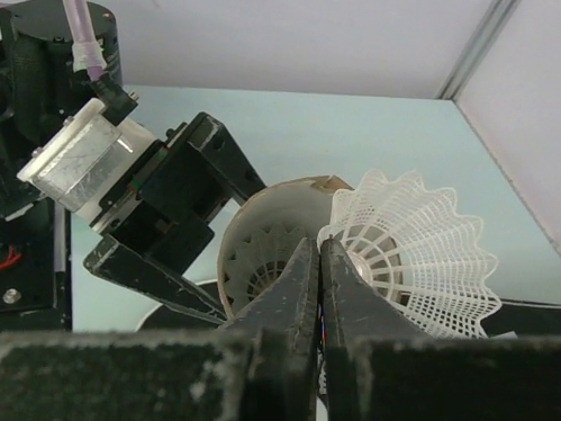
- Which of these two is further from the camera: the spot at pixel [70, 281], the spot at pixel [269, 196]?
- The spot at pixel [70, 281], it's more distant.
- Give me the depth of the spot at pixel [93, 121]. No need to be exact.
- That's 22 centimeters.
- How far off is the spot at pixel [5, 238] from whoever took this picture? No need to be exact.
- Roughly 51 centimeters from the viewpoint.
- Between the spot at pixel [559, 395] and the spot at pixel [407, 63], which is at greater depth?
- The spot at pixel [407, 63] is further away.
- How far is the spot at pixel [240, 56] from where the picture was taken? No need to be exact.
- Approximately 81 centimeters.
